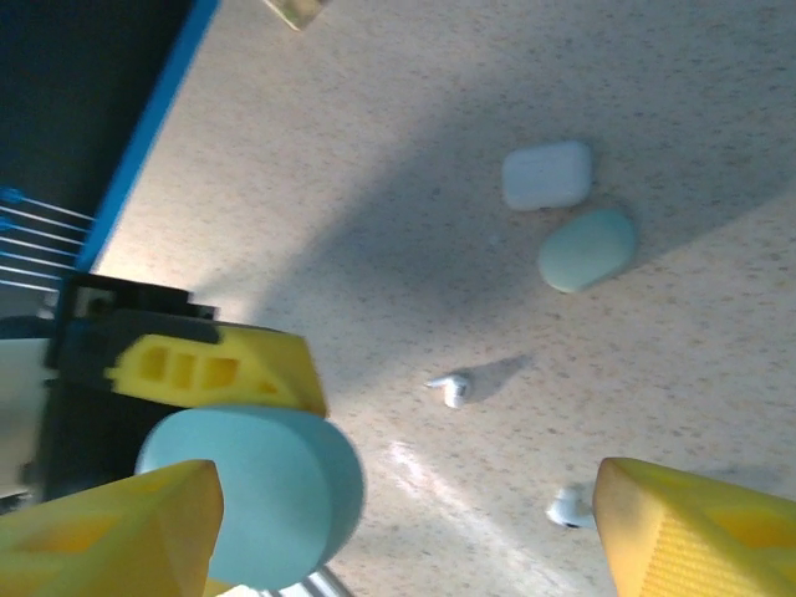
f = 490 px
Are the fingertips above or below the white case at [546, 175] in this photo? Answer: The fingertips appear below the white case at [546, 175] in the photo.
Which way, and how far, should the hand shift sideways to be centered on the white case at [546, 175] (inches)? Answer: Something like 3.7 in to the right.
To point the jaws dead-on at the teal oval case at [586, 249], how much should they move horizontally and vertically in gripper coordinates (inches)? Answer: Shift 4.4 in to the right and 1.2 in down.
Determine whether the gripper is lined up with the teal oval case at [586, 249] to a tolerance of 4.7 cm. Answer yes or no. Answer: No.
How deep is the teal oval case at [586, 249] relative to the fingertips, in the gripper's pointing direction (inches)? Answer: Approx. 8.4 in.
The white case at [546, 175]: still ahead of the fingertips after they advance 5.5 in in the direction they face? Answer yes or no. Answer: Yes.
